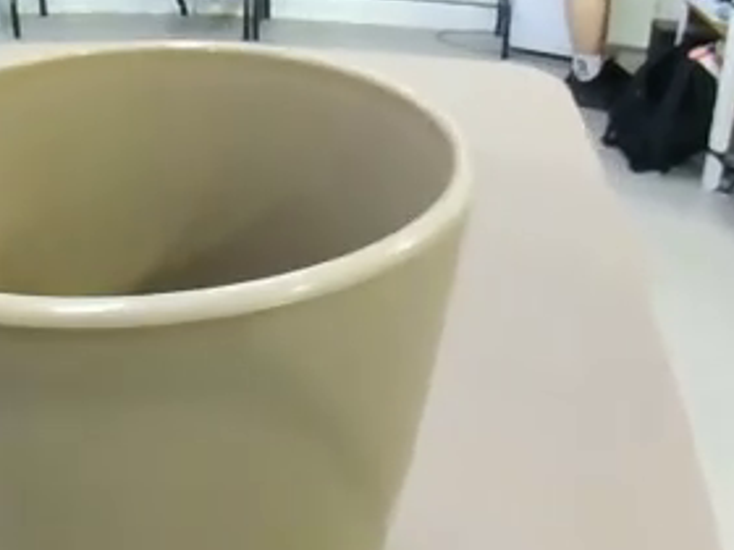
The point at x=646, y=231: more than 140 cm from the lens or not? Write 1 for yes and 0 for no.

1

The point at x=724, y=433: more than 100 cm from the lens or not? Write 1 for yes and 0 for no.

1

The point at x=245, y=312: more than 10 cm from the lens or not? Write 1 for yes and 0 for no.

0

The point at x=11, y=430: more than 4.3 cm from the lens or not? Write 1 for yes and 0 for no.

1

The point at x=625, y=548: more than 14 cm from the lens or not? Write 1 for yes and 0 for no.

1

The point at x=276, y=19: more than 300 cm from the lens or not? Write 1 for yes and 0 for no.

1

